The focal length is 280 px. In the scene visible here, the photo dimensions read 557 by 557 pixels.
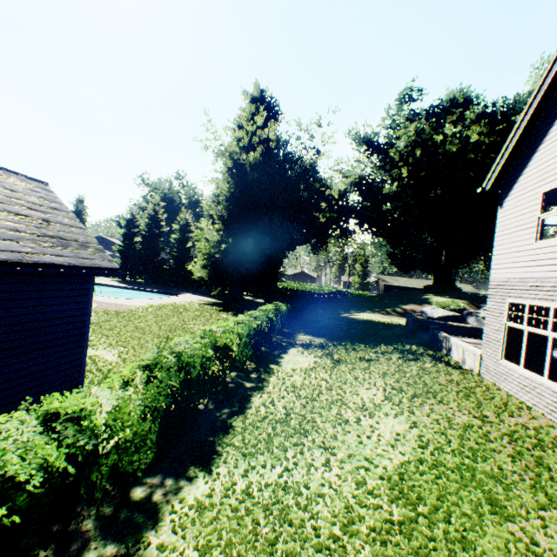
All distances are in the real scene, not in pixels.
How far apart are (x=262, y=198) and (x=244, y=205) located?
2116 millimetres

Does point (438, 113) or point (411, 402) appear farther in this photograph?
point (438, 113)

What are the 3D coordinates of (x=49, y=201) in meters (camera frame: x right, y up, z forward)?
(-6.46, 2.17, 7.84)

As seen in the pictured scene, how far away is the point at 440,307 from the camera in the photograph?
99.3 ft

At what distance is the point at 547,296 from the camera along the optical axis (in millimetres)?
7332

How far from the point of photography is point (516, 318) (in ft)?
32.2

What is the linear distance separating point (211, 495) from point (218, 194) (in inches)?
1674

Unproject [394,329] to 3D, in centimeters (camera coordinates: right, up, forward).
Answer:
(830, -364, 1989)

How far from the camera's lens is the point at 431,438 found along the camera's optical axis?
5707 millimetres

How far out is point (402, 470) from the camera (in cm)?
491

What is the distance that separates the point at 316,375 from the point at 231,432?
4527 mm

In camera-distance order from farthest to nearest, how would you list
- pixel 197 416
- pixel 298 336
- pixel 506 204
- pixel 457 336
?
pixel 457 336 → pixel 298 336 → pixel 506 204 → pixel 197 416

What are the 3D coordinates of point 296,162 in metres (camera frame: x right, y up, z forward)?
(1.65, 10.77, 25.81)

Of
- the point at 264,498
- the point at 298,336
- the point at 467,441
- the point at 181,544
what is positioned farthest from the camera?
the point at 298,336

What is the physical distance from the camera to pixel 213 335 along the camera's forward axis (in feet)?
26.8

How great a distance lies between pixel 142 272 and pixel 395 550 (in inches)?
1842

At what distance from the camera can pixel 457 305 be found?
29656mm

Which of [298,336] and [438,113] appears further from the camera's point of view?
[438,113]

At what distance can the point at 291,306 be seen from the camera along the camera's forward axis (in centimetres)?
2264

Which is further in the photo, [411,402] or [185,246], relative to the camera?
[185,246]

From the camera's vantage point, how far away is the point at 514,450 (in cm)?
511

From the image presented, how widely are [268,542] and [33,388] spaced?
6.05 meters

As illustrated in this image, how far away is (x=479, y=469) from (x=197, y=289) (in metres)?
43.5
